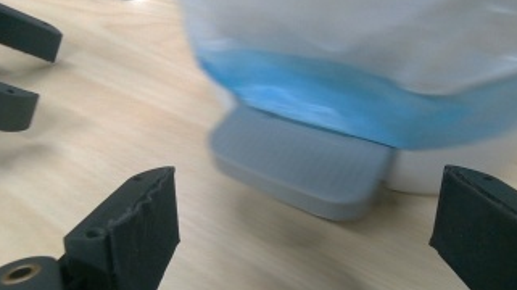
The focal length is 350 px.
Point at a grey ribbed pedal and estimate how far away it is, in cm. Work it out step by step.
Pixel: (319, 168)
Endpoints: (211, 141), (375, 187)
Apparent size = √((375 − 211)² + (187 − 141)²) = 170 px
Physical size ≈ 6.5 cm
Distance = focal length × physical size / apparent size = 350 × 6.5 / 170 = 13.4 cm
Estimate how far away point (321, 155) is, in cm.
13.0
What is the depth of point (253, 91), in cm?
14.2
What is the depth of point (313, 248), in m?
0.14
